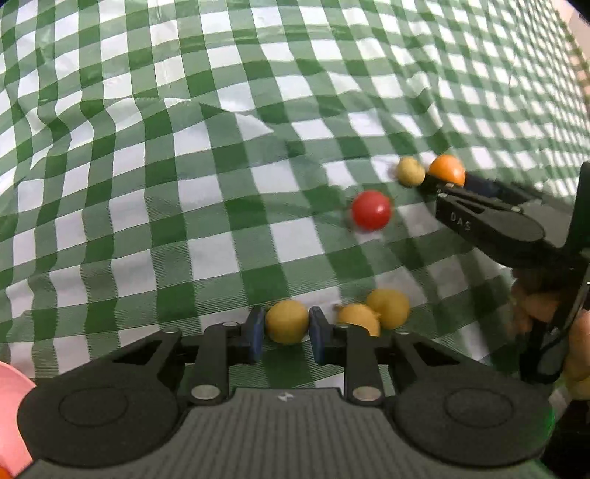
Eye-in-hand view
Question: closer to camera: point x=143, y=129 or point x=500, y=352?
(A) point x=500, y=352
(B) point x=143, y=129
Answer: A

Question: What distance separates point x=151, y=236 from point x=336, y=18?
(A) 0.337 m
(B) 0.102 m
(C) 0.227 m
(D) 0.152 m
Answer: A

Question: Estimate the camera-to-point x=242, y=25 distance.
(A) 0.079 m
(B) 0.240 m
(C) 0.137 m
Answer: B

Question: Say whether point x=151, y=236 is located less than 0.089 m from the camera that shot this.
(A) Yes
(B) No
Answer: B

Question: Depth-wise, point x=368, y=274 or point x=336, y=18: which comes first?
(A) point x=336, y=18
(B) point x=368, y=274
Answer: B

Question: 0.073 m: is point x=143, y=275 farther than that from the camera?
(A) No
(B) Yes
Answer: B

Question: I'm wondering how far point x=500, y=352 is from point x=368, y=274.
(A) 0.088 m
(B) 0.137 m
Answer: B

